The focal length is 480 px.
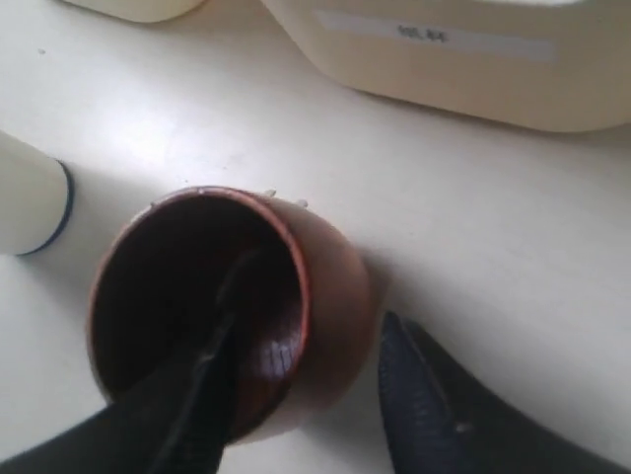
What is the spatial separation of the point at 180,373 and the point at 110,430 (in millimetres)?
18

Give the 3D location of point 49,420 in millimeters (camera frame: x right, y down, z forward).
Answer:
(-122, 93, 226)

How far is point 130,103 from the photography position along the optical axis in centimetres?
24.9

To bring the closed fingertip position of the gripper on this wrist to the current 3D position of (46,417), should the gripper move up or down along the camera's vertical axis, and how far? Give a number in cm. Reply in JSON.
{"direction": "down", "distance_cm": 6.0}

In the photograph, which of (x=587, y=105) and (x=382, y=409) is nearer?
(x=382, y=409)

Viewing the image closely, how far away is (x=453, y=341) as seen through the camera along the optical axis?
6.99 inches

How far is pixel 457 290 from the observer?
181 mm

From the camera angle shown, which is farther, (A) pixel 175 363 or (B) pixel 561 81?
(B) pixel 561 81

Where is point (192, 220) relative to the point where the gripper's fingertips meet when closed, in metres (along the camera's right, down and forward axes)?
(-0.037, -0.031, 0.031)

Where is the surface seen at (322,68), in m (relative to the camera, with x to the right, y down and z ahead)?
(0.004, -0.061, 0.199)

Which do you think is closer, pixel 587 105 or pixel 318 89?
pixel 587 105

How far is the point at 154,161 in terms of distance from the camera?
237 millimetres

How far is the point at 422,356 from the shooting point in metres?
0.093

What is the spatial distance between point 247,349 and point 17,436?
136mm

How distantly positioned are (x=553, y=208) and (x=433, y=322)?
59 millimetres

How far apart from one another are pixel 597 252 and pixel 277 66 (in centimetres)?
15.2

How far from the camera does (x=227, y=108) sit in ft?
0.754

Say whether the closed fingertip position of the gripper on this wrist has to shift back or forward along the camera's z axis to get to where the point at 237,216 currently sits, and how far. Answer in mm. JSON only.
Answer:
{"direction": "forward", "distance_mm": 39}

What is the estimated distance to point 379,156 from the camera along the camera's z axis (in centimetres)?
20.1

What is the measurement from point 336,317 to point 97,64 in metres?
0.210

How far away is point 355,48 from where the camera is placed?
0.158 meters

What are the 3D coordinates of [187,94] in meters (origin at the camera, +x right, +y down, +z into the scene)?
(-0.062, -0.060, 0.239)

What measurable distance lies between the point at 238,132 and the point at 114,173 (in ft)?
0.225

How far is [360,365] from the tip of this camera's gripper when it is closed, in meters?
0.046

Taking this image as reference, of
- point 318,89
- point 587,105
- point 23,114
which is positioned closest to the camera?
point 587,105

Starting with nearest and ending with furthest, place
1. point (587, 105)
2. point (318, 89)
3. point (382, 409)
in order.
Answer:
point (382, 409) → point (587, 105) → point (318, 89)

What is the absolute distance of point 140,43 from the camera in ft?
0.836
